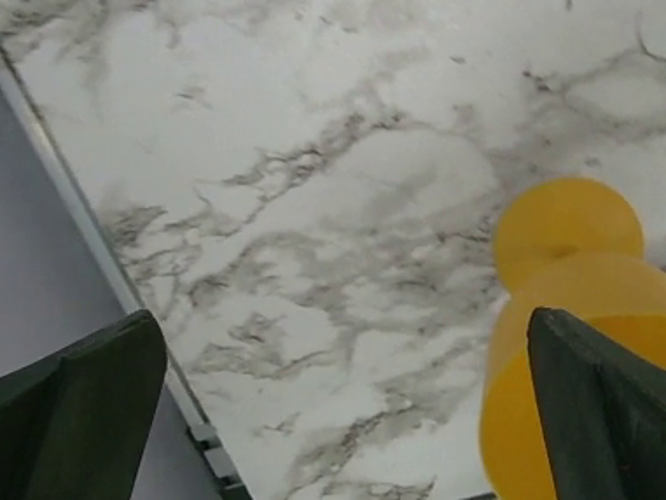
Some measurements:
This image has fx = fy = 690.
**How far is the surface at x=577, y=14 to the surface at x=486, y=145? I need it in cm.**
7.3 cm

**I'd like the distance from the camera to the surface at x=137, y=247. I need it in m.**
0.395 m

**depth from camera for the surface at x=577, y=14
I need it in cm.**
30.5 cm

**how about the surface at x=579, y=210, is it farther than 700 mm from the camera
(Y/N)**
N

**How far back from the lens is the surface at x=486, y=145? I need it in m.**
0.333 m

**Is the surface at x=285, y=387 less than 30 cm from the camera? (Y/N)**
N

